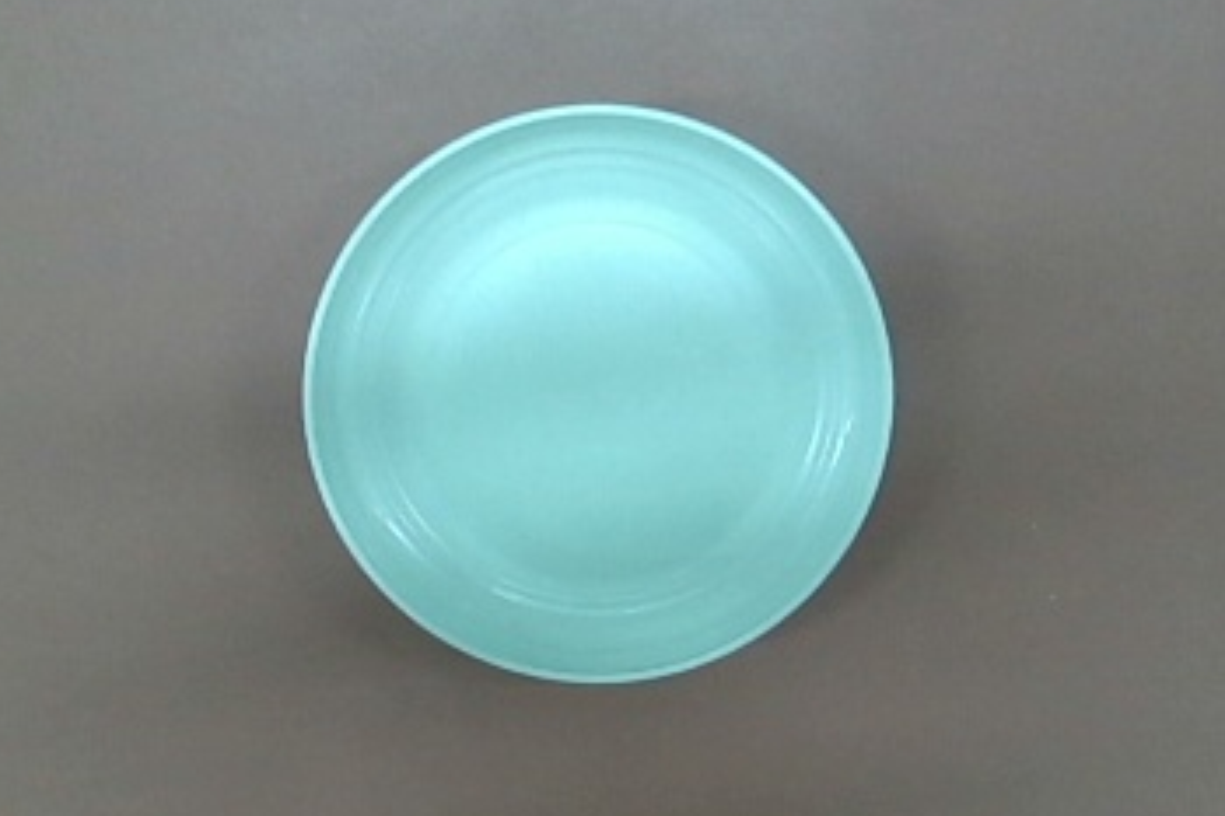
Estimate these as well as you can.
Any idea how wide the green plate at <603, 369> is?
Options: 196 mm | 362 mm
196 mm
